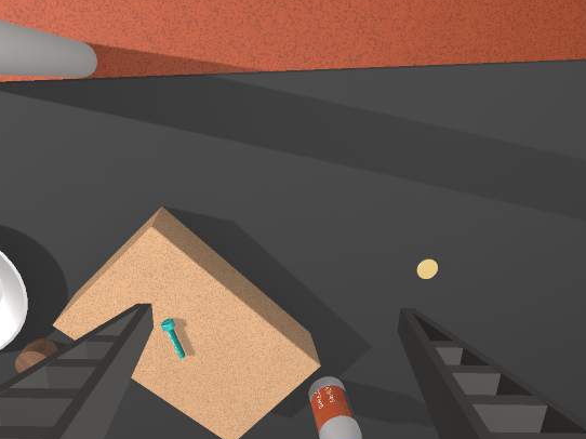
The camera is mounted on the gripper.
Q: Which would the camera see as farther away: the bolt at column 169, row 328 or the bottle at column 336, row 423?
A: bottle
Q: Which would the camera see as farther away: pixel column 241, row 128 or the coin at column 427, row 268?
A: coin at column 427, row 268
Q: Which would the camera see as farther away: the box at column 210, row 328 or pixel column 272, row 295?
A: pixel column 272, row 295
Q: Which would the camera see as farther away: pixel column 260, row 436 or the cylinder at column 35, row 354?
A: pixel column 260, row 436
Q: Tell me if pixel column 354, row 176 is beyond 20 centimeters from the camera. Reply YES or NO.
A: YES
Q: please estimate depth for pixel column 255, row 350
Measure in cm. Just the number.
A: 39.5
